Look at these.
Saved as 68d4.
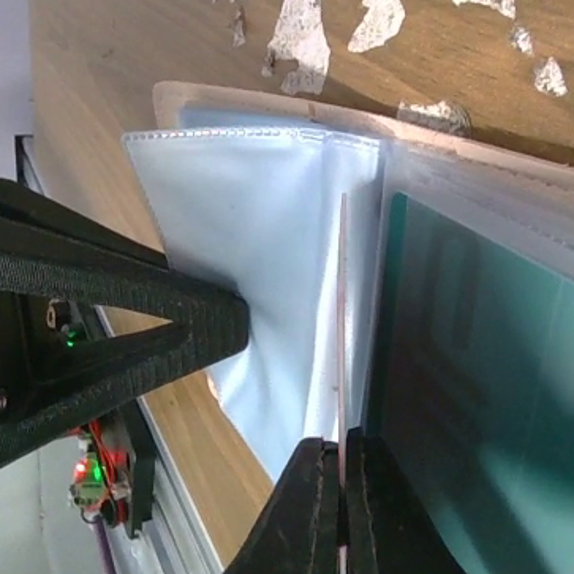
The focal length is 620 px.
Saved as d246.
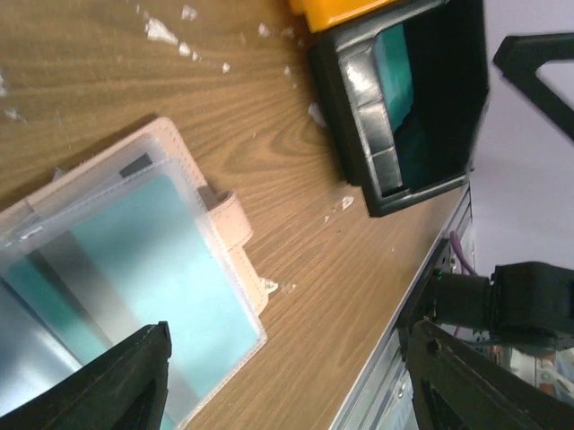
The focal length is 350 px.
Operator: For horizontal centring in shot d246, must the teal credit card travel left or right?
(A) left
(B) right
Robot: B
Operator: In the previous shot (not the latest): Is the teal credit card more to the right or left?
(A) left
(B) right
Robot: B
